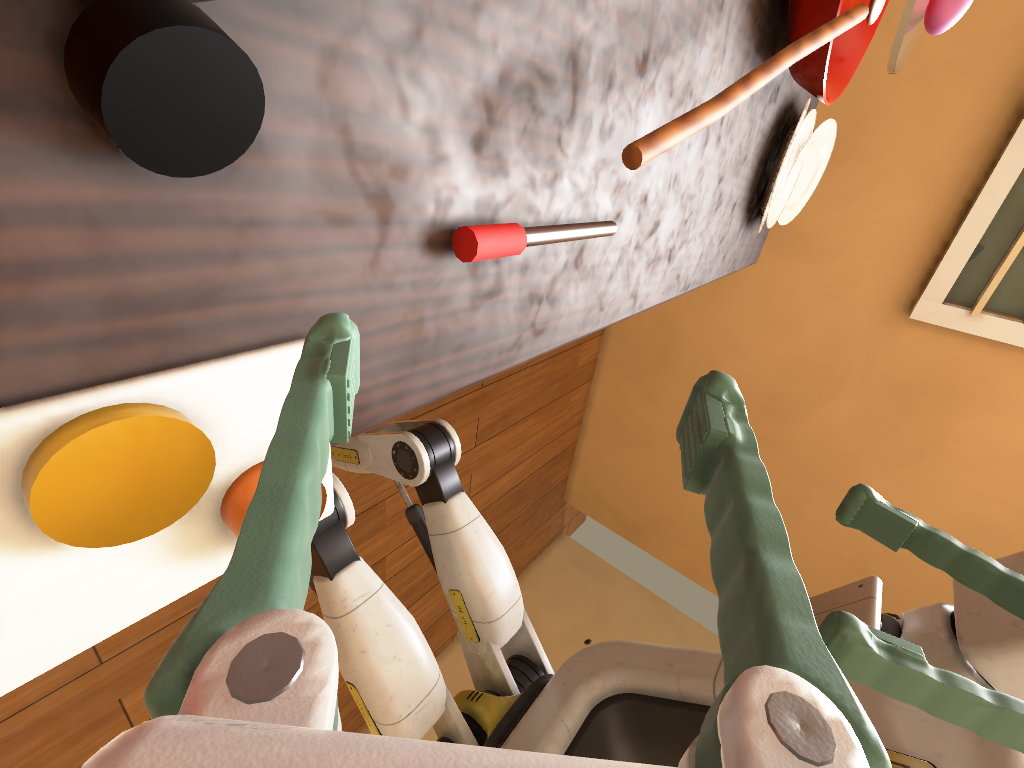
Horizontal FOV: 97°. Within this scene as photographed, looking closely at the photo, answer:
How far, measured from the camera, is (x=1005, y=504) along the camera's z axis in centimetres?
163.9

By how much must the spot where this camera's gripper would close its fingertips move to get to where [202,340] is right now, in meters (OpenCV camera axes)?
(-0.137, -0.016, 0.017)

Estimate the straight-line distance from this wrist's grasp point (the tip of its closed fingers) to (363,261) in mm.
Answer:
122

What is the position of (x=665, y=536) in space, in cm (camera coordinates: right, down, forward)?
(87.2, 86.7, 258.6)

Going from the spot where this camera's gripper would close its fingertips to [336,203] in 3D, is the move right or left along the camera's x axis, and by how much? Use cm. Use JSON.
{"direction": "left", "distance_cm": 8.8}

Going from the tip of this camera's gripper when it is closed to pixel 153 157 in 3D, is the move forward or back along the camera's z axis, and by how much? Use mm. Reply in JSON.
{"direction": "back", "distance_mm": 34}

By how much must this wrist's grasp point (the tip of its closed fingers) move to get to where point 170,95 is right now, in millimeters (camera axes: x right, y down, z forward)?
(-105, -82, -44)

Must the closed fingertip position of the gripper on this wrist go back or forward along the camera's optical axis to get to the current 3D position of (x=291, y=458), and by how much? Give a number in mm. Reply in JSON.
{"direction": "back", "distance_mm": 75}

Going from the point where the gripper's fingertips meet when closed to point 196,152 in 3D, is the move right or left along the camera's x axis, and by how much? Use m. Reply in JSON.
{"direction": "left", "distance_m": 0.110}

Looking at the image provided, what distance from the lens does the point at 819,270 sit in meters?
1.777

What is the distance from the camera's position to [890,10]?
4.791 feet

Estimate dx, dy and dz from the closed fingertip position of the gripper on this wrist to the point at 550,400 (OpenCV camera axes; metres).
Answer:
(0.186, 0.084, 2.078)

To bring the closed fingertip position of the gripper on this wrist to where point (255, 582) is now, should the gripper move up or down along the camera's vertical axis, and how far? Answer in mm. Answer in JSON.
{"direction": "down", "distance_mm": 35}

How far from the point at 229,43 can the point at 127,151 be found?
1.74 inches

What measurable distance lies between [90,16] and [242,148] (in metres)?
0.048

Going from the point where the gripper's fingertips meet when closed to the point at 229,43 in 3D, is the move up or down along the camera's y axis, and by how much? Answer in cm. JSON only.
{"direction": "up", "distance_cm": 9.8}

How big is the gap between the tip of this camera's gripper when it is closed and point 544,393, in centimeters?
200.2

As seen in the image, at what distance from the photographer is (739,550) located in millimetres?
105

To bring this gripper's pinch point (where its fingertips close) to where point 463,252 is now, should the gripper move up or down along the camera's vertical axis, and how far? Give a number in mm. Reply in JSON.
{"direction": "up", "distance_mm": 79}

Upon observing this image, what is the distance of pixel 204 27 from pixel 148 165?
0.147 feet
